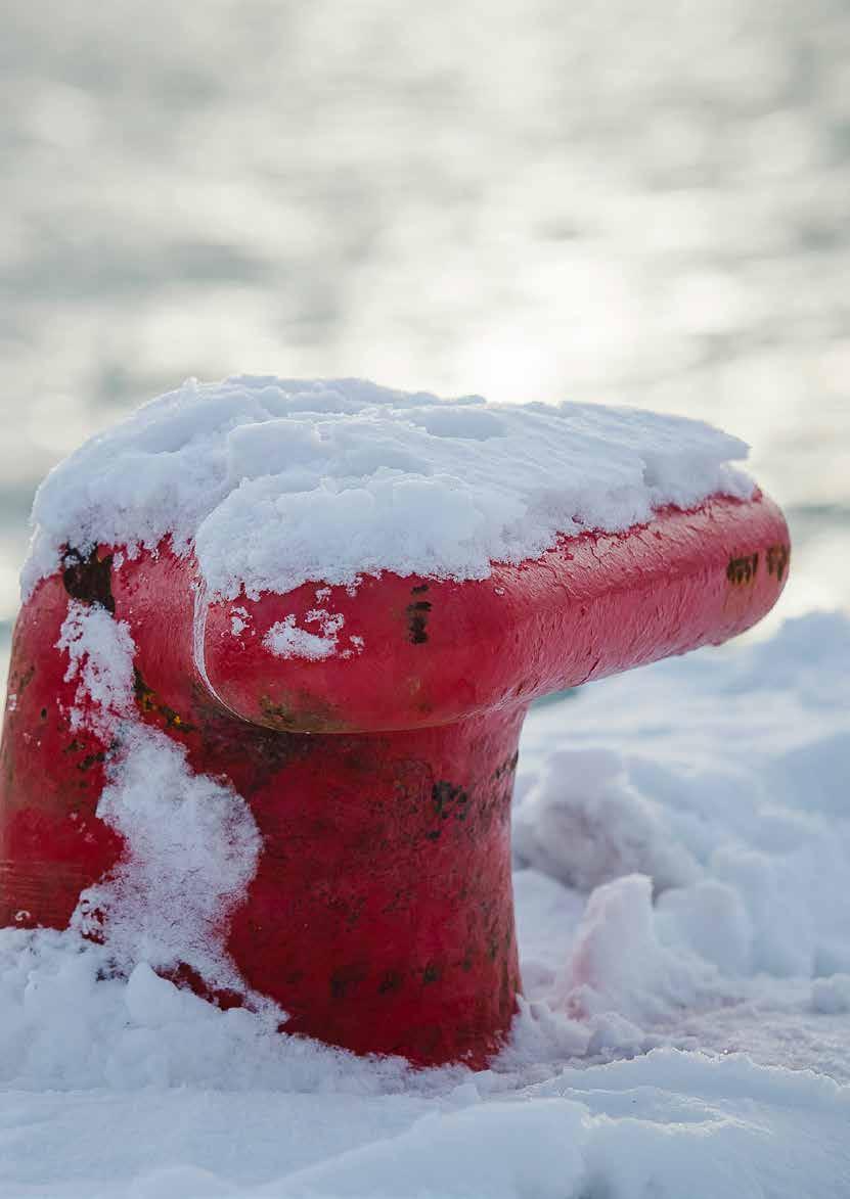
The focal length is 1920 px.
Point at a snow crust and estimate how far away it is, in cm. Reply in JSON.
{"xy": [364, 478], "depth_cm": 106.2}
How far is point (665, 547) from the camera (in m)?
1.200
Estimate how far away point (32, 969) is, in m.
1.152
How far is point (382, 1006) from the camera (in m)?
1.180
